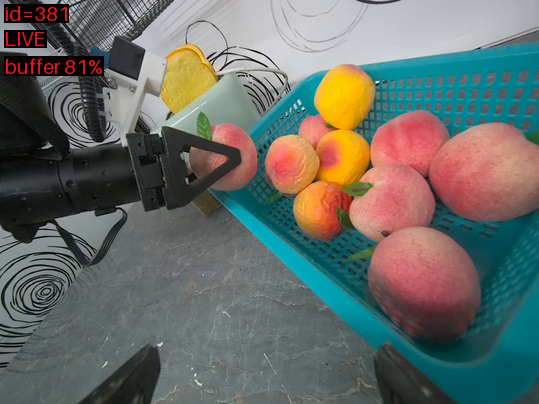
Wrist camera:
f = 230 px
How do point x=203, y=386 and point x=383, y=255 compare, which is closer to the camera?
point x=383, y=255
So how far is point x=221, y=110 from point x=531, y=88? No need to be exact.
42 cm
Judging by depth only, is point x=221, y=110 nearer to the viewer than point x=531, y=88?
no
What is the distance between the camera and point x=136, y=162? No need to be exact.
19 cm
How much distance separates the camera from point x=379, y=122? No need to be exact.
33 cm
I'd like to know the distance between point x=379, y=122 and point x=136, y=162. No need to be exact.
32 cm
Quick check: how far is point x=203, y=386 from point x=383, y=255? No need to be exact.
24 cm
